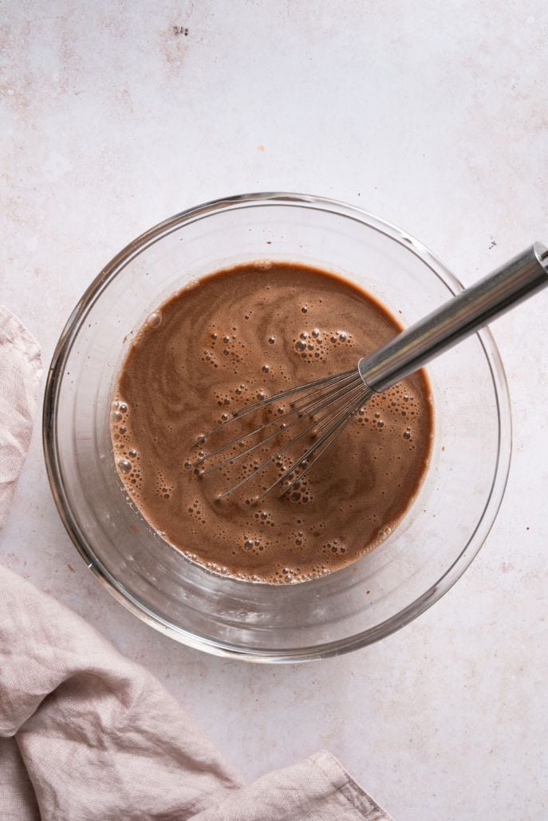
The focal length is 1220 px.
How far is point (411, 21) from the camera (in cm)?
63.9
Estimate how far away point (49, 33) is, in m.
0.628
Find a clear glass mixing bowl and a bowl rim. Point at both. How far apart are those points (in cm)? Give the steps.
Clear glass mixing bowl: pixel (333, 595), depth ≈ 61.2 cm
Bowl rim: pixel (88, 546), depth ≈ 58.9 cm
Difference in the image plane ≈ 12.2 cm
Depth difference = 61.2 - 58.9 = 2.3 cm
Total distance = sqrt(difference in the image plane^2 + depth difference^2) = sqrt(12.2^2 + 2.3^2) = 12.4 cm
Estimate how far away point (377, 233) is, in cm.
60.2
